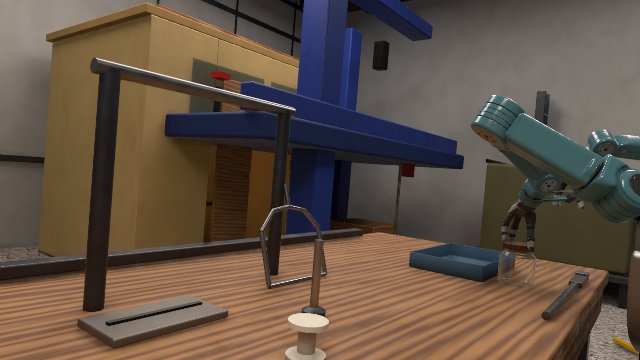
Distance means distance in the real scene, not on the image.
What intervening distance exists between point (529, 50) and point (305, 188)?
15.497 feet

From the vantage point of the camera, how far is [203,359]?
2.080 ft

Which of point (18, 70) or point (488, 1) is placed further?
point (488, 1)

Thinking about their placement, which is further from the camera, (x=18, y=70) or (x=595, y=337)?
(x=18, y=70)

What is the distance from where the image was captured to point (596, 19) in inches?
238.04

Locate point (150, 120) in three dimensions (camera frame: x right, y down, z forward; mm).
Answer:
(-1411, -495, 3640)

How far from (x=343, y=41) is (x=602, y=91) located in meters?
4.19

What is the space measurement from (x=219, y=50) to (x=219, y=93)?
340.8cm

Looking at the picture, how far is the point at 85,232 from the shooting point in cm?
414.1

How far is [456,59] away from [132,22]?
17.224 ft

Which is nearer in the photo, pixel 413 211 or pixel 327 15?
pixel 327 15

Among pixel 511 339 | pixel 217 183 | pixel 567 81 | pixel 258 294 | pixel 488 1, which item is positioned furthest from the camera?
pixel 488 1

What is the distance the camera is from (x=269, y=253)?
1.16 metres

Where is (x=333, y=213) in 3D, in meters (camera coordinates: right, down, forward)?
(0.193, 0.480, 6.261)

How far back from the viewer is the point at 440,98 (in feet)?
24.23

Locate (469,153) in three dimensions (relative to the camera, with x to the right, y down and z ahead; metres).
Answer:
(2.412, -0.428, 7.055)

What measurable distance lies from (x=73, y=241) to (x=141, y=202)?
1215 mm

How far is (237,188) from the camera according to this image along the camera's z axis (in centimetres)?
442.2

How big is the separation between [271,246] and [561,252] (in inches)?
181.84

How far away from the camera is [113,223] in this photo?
3828 millimetres

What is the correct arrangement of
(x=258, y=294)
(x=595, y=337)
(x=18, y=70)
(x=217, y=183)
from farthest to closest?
(x=18, y=70)
(x=217, y=183)
(x=595, y=337)
(x=258, y=294)

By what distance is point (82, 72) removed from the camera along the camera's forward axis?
14.096ft

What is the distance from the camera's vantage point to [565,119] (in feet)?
20.46
